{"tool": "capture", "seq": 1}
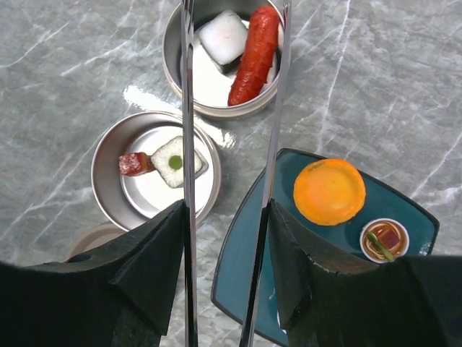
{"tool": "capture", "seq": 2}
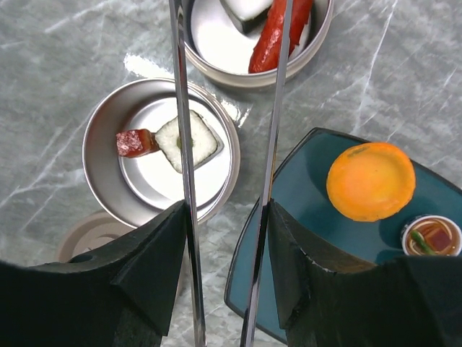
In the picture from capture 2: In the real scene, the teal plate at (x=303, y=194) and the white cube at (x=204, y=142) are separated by 4 in, point to point.
